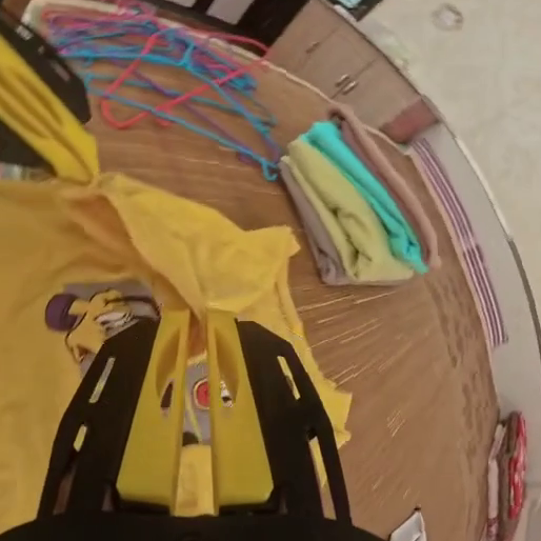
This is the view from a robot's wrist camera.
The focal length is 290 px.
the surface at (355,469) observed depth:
37.4 centimetres.
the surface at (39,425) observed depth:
14.2 centimetres.
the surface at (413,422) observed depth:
55.3 centimetres.
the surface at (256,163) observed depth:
49.1 centimetres.
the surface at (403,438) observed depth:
50.6 centimetres.
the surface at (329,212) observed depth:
47.0 centimetres.
